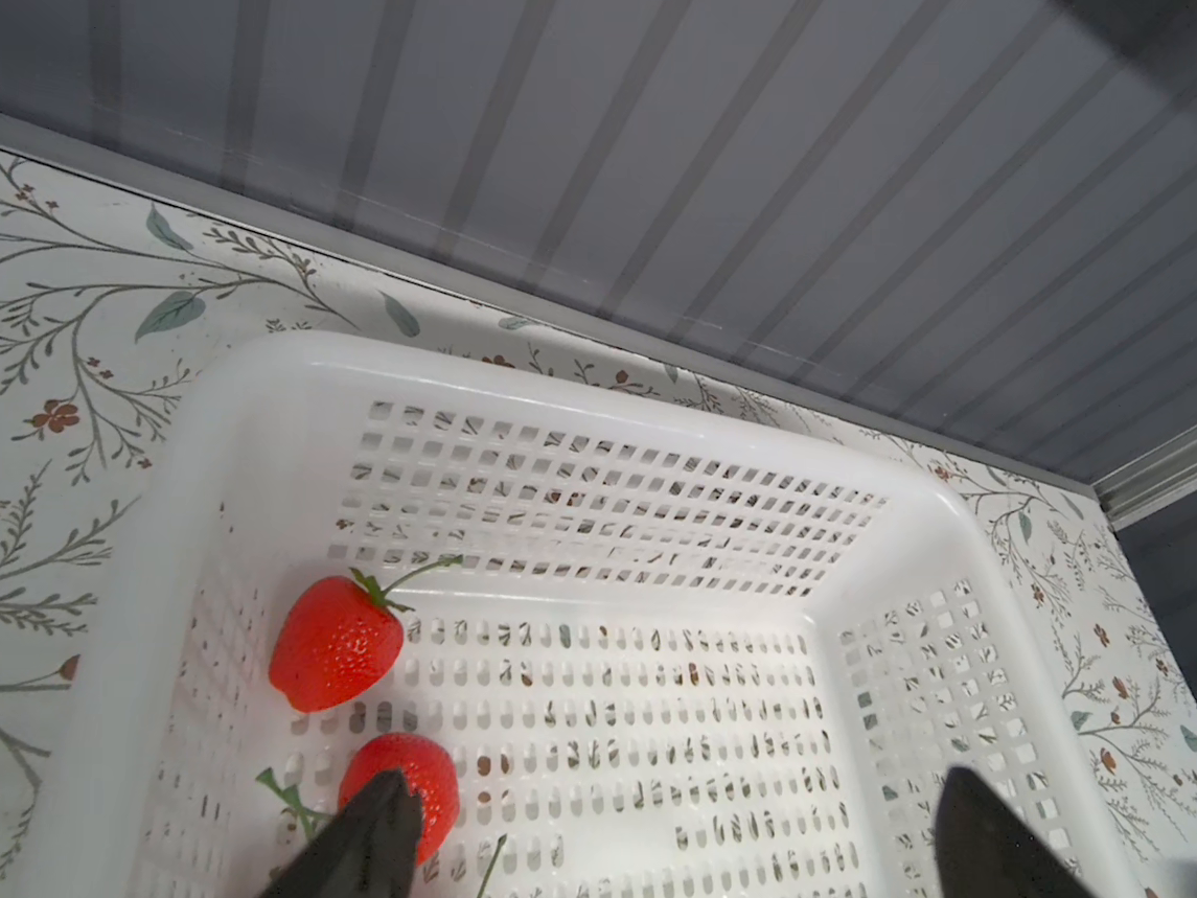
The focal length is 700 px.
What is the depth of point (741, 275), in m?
0.472
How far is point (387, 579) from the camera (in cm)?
29.2
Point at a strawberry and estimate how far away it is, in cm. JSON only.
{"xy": [340, 642], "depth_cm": 24.4}
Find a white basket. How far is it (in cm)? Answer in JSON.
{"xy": [709, 663], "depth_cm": 35.6}
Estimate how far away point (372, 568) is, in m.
0.287
